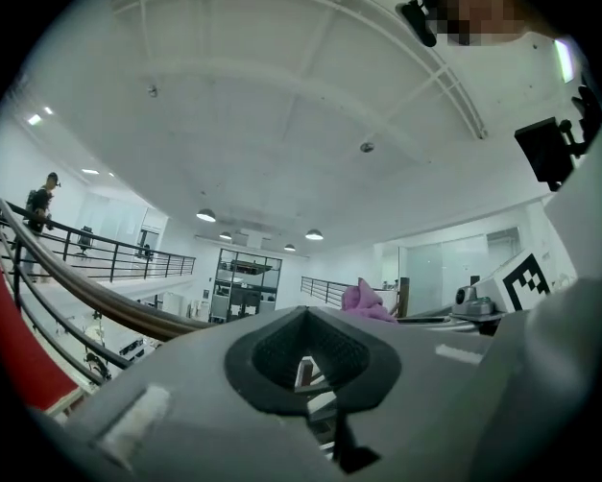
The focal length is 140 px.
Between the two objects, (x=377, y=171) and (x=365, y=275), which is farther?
(x=365, y=275)

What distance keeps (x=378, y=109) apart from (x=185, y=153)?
4382 mm

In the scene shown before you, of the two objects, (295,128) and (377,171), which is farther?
(377,171)

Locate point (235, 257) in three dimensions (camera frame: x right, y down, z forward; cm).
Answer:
(-364.2, 95.3, 769.4)

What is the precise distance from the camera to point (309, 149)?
2.750m

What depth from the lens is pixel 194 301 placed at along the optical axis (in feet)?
20.309

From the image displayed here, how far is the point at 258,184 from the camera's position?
162.57 inches

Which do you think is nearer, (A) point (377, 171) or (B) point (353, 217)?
(A) point (377, 171)

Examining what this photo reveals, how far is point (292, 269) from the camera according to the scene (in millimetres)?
8351

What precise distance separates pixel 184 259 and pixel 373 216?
7650mm

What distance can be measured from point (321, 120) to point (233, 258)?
7.598m

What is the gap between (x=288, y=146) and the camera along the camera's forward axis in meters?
2.732

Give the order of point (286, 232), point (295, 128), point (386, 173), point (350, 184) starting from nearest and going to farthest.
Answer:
point (295, 128) → point (386, 173) → point (350, 184) → point (286, 232)

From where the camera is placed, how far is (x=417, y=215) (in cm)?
235.8

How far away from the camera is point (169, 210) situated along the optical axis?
11.924ft

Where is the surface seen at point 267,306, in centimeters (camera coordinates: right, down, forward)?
(-189.4, 372.1, 770.7)

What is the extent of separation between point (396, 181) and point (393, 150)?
87.6 centimetres

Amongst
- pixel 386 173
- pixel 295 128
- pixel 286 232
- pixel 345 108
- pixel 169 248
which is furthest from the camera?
pixel 286 232

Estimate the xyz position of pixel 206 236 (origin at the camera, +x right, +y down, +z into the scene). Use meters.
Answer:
(-4.807, -0.194, 6.677)

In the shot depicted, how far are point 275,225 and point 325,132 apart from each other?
15.872ft

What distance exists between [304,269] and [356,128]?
7.435 metres

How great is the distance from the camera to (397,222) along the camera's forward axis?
2.793 m

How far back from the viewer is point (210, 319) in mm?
6580
